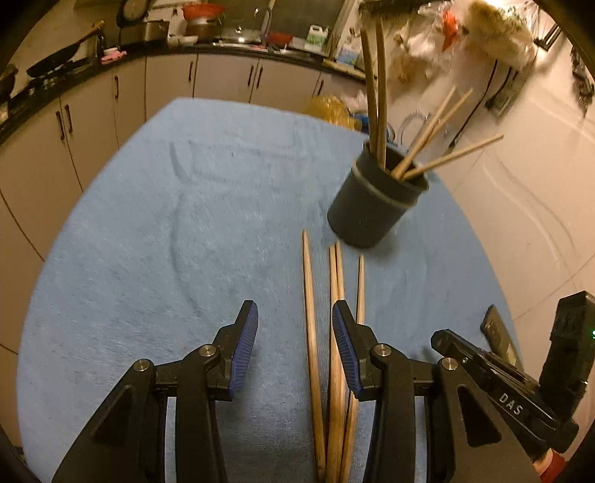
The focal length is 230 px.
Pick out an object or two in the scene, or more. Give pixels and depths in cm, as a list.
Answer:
- blue cloth (156, 230): 18.8 cm
- dark round holder (376, 200): 20.6 cm

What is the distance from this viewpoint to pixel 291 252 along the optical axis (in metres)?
0.22

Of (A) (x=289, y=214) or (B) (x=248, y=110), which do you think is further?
(B) (x=248, y=110)

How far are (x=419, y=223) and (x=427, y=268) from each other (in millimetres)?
92

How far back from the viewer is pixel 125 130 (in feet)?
2.99

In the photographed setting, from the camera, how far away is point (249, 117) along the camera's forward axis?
389 millimetres

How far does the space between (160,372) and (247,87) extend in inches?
56.45

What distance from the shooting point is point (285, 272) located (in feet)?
0.67

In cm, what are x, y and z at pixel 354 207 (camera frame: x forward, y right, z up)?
(22.7, 6.1, 4.2)

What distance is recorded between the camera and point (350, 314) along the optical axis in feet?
0.33

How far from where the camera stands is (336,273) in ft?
0.72

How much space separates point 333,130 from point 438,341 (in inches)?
18.22

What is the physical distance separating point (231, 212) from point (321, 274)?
111 mm

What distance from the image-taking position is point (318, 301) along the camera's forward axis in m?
0.20

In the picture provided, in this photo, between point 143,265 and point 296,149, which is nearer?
point 143,265

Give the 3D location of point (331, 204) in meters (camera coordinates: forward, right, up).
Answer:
(0.268, 0.043, 0.052)

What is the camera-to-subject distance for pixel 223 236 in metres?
0.21

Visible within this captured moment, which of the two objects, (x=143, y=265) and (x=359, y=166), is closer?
(x=143, y=265)
